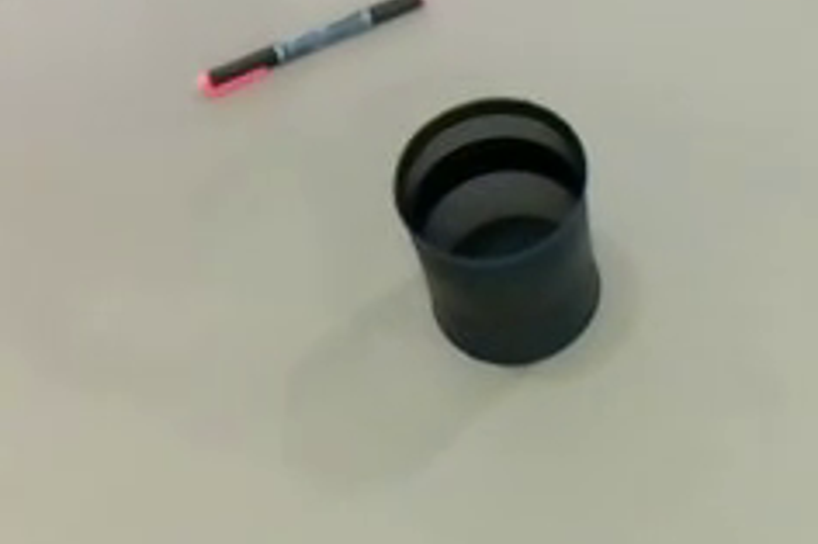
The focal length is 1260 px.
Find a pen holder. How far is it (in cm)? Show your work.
Location: (490, 181)
Edge pixels: (483, 101), (510, 366)
Size in pixels = √((510 − 483)² + (366 − 101)²) = 266 px
Physical size ≈ 12.3 cm
Depth = focal length × physical size / size in pixels = 1260 × 12.3 / 266 = 58.3 cm
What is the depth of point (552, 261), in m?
0.521
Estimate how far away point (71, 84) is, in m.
0.681
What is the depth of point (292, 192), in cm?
63.8
